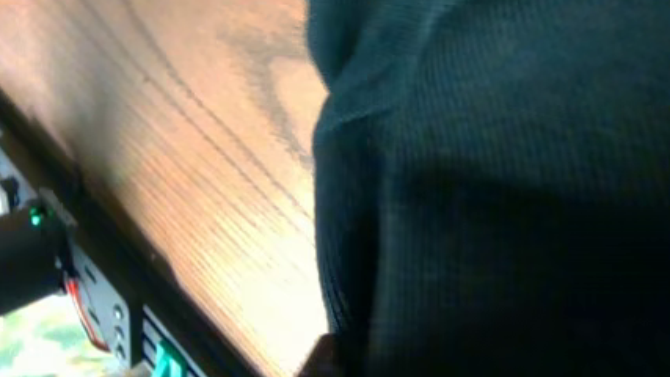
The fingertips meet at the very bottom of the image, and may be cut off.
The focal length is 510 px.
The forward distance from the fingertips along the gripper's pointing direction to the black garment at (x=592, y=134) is 2.8 centimetres.
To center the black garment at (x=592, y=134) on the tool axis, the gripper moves 4.7 centimetres to the right and 3.7 centimetres up.
